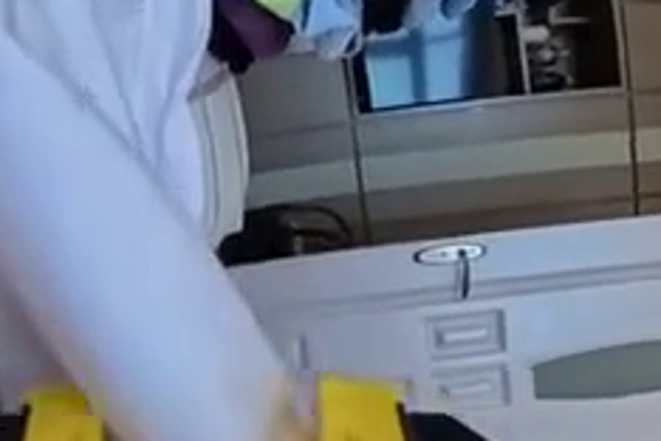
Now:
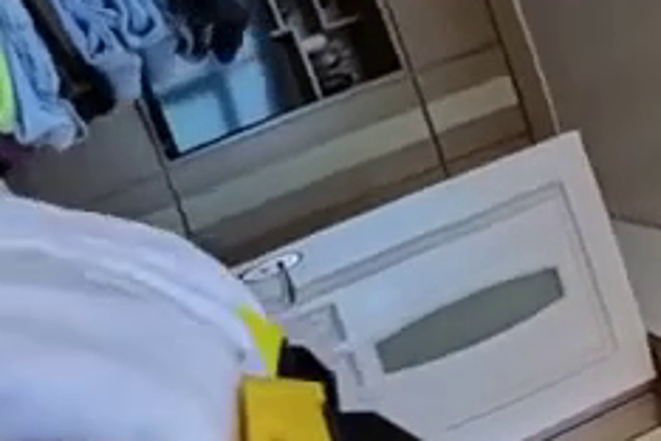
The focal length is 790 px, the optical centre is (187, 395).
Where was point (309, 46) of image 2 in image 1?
[529, 36]
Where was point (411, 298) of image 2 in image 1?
[583, 327]
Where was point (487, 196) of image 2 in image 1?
out of view
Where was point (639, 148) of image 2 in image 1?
out of view
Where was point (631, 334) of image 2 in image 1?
out of view
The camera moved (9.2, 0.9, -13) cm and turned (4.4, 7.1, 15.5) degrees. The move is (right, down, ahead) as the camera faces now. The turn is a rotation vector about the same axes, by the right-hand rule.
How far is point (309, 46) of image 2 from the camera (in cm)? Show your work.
Match in image 1: (529, 36)
Lens distortion: too large to triangulate
Estimated depth ≈ 317.9 cm
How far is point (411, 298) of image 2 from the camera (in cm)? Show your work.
Match in image 1: (583, 327)
Lens distortion: too large to triangulate
Estimated depth ≈ 208.2 cm
